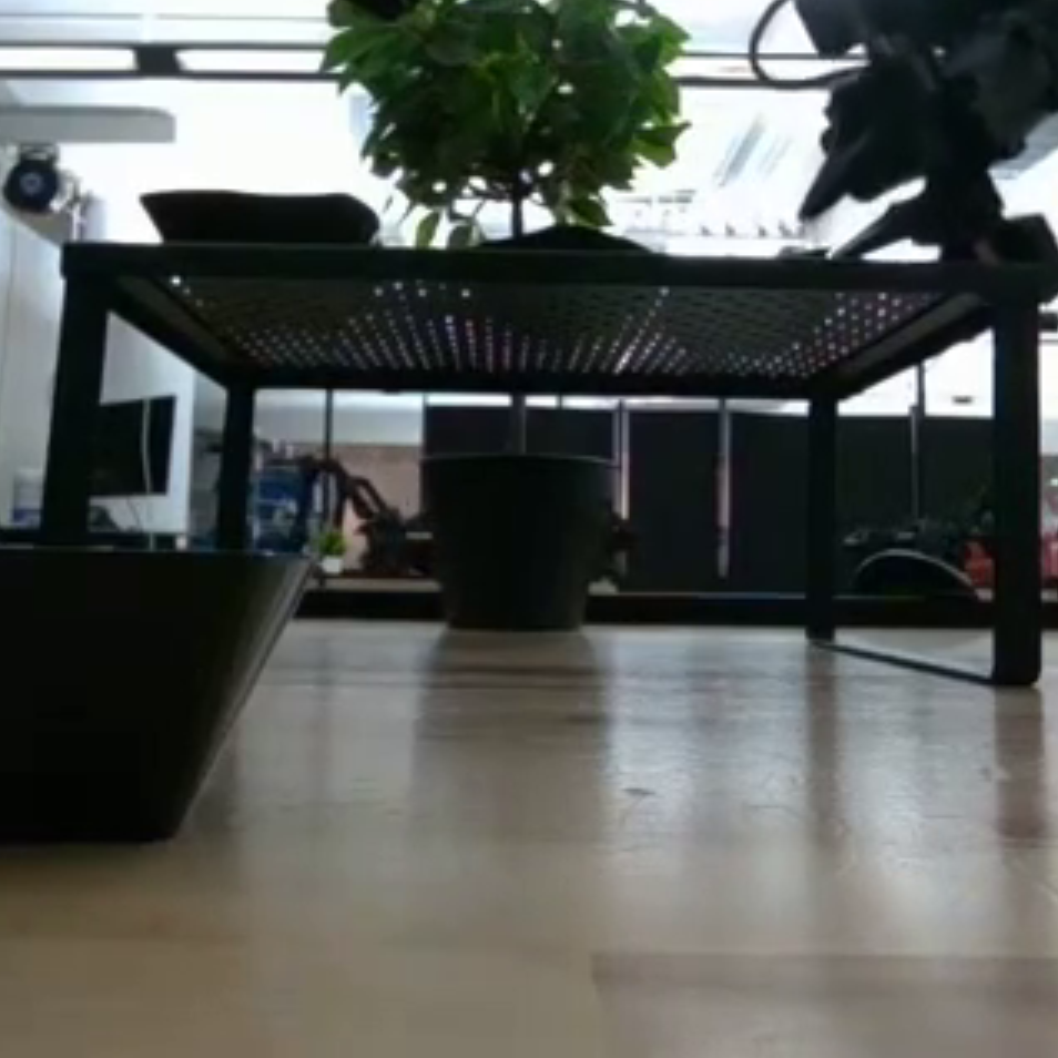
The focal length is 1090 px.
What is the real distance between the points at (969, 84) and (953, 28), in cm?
9.3
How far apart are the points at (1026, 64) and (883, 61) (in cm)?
6.8
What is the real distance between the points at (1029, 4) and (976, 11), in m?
0.041
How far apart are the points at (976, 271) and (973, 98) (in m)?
0.100
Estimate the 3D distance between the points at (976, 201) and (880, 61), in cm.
7.9
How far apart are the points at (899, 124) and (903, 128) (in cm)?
0.2
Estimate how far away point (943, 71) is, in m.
0.494
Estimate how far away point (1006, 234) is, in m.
0.535
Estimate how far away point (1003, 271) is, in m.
0.539
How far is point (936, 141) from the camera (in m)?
0.520
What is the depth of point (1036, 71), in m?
0.508
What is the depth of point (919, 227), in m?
0.501
